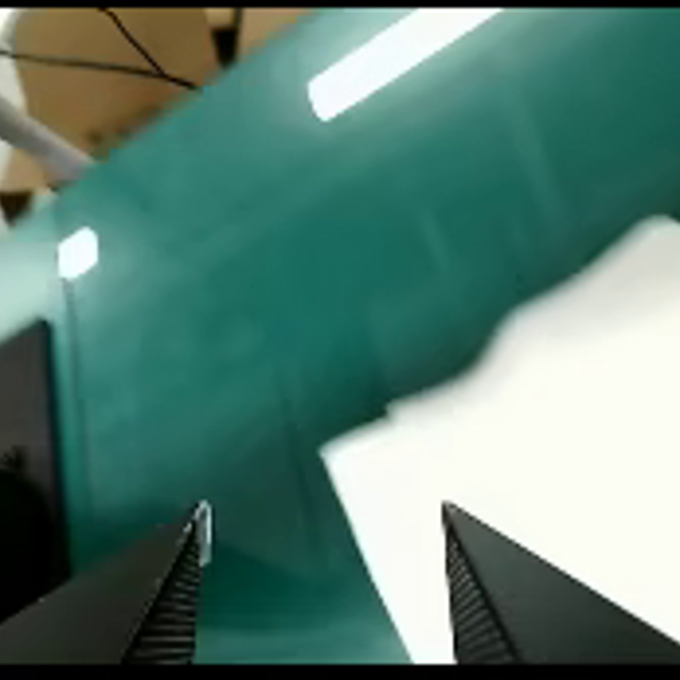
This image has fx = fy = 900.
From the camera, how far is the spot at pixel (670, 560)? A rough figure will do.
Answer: 32 centimeters.
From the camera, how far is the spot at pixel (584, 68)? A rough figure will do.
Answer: 40 centimeters.
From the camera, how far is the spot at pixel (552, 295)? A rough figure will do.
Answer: 38 centimeters.
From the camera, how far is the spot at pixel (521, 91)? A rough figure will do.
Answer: 42 centimeters.
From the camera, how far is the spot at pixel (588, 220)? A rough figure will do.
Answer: 38 centimeters.
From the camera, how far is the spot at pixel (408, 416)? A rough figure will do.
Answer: 39 centimeters.
